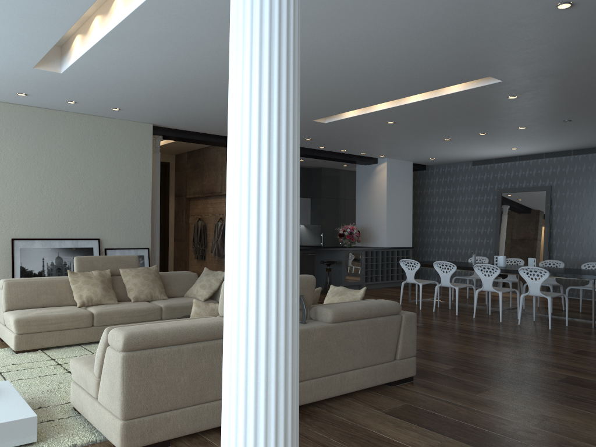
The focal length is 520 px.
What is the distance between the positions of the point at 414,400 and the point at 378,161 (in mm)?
8698

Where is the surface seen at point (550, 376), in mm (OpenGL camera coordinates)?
(2265, -1371, -4633)

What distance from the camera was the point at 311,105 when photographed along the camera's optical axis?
7.05 meters

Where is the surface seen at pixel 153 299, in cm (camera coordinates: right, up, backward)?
(-180, -95, -646)

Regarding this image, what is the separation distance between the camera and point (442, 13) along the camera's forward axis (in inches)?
159

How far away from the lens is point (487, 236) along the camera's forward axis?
11.9 m

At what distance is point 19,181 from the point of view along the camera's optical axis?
7153mm

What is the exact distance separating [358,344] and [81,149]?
220 inches

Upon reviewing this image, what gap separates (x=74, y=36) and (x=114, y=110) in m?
2.11

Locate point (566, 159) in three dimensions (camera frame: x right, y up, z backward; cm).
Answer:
(548, 131, -1053)

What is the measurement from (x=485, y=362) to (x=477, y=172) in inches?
309

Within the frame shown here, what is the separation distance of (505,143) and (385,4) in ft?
22.2

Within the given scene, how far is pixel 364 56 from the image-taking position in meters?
5.05

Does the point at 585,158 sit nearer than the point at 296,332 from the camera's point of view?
No

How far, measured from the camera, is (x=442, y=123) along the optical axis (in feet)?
26.5

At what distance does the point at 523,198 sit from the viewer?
11.2 meters

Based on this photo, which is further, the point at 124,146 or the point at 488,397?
the point at 124,146

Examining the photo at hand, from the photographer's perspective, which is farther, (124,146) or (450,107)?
(124,146)

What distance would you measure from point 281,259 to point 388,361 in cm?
335

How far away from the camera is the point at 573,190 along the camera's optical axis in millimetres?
10422

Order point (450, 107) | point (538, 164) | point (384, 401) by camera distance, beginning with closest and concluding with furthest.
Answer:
point (384, 401), point (450, 107), point (538, 164)

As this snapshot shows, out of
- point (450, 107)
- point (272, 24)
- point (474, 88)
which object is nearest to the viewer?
point (272, 24)

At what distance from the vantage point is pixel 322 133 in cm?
903
